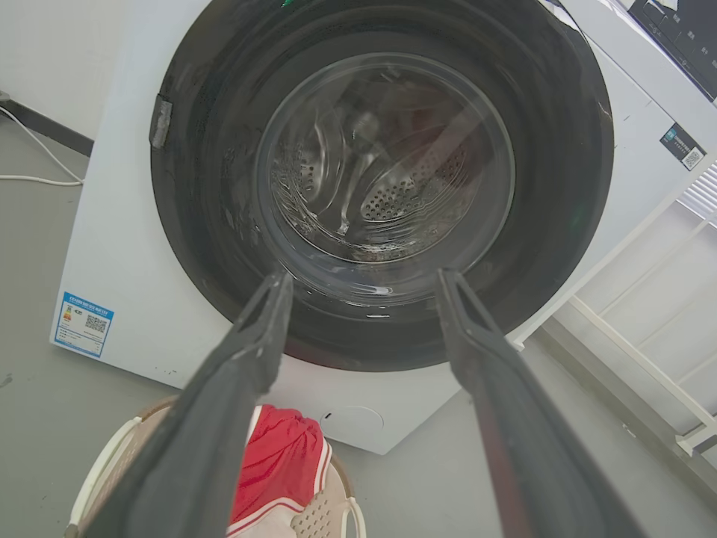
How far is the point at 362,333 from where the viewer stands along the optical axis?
0.498 m

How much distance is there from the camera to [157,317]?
0.524 m

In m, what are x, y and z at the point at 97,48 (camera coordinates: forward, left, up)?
(0.835, 0.611, 0.517)

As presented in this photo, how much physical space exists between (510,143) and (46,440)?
69.4 centimetres

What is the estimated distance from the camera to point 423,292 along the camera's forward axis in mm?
512

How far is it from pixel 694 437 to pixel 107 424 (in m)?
2.065

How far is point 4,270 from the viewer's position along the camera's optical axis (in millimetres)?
635

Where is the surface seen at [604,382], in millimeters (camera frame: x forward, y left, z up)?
(1626, -1121, -517)

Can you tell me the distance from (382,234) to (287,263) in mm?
136

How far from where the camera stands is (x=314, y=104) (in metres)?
0.400

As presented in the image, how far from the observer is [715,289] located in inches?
56.54

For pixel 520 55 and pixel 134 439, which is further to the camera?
pixel 134 439

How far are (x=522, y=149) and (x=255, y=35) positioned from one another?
0.942 feet

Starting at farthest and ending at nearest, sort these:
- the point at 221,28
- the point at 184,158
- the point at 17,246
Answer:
the point at 17,246, the point at 184,158, the point at 221,28

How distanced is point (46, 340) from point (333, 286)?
18.68 inches

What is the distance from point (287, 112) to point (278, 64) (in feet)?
0.188

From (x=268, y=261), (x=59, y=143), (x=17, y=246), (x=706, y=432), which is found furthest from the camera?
(x=706, y=432)

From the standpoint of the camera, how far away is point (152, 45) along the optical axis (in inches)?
13.54

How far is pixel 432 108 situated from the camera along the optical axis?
1.313ft

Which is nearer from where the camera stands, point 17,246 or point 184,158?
point 184,158

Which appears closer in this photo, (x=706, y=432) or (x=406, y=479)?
(x=406, y=479)

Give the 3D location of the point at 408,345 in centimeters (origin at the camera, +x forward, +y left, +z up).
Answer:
(50.4, -6.8, -10.4)

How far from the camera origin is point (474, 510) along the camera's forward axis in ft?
2.554
